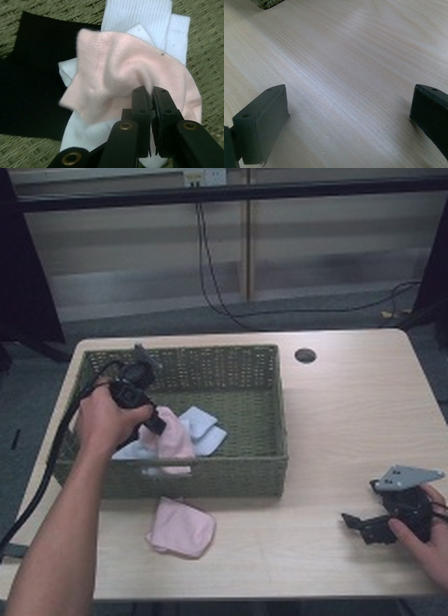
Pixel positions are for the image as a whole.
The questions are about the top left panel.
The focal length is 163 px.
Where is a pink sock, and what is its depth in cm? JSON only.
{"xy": [120, 75], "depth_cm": 11.8}
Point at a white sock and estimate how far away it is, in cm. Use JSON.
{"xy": [150, 22], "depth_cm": 17.2}
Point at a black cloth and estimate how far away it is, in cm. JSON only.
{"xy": [16, 86], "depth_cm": 14.0}
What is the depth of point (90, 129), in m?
0.141
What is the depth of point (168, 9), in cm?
17.4
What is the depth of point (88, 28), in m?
0.173
